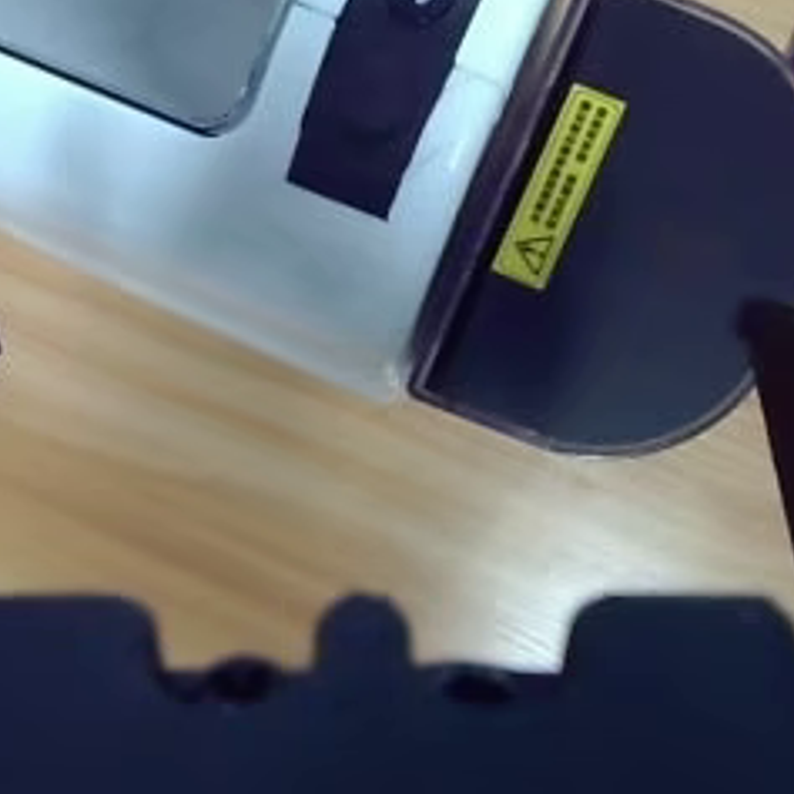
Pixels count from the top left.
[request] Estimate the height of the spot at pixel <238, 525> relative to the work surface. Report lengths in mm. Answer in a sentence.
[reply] Relative to the work surface, the height of the spot at pixel <238, 525> is 0 millimetres.
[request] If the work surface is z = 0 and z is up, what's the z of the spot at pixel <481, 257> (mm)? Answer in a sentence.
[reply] The spot at pixel <481, 257> is 167 millimetres above the work surface.
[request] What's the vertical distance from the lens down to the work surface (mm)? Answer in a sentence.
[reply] The camera is 387 millimetres above the work surface.
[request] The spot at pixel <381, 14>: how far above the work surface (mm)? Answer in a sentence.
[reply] Relative to the work surface, the height of the spot at pixel <381, 14> is 221 millimetres.
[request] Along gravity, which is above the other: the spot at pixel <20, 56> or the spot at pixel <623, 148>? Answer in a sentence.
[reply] Of the spot at pixel <20, 56> and the spot at pixel <623, 148>, the spot at pixel <20, 56> is higher.
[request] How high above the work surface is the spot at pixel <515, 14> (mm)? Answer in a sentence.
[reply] The spot at pixel <515, 14> is 218 millimetres above the work surface.
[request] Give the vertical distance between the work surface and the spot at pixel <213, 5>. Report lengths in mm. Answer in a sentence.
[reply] The spot at pixel <213, 5> is 220 millimetres above the work surface.
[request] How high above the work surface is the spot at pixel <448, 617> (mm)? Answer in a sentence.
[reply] Relative to the work surface, the height of the spot at pixel <448, 617> is 0 millimetres.
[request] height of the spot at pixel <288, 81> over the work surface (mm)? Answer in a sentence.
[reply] The spot at pixel <288, 81> is 220 millimetres above the work surface.
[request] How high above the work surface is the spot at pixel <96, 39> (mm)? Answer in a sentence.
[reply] Relative to the work surface, the height of the spot at pixel <96, 39> is 218 millimetres.
